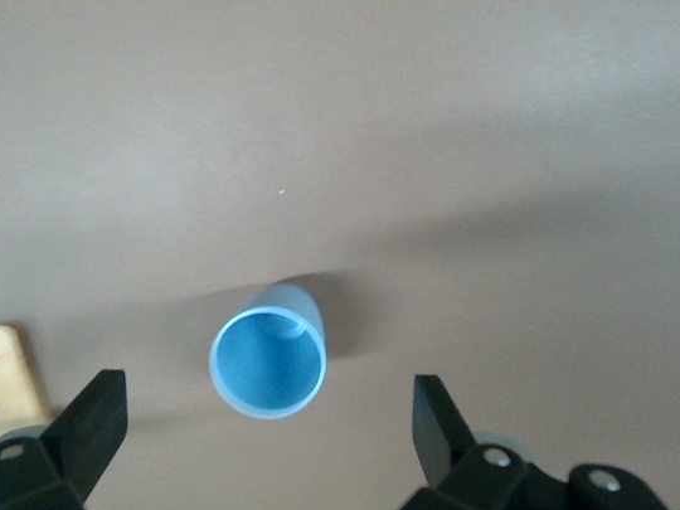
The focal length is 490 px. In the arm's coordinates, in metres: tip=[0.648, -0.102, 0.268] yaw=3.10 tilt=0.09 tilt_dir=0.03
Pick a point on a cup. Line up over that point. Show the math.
Cup: pixel (267, 353)
Where the gripper would land: (316, 259)
Gap right in the picture ≈ -0.041 m
Gap up in the picture ≈ -0.076 m
Picture right, in the arm's axes = (cos(yaw), sin(yaw)) = (cos(3.10), sin(3.10)) = (-0.999, 0.042)
Picture up, in the arm's axes = (-sin(yaw), cos(yaw)) = (-0.042, -0.999)
Move = gap right × picture right + gap up × picture up = -0.041 × (-0.999, 0.042) + (-0.076) × (-0.042, -0.999) = (0.044, 0.074) m
New position = tip + move = (0.648, -0.102) + (0.044, 0.074) = (0.692, -0.028) m
Distance to move = √(0.044² + 0.074²) = 0.086 m
Lined up before moving (within 0.02 m)? 0.086 ≥ 0.02, so no
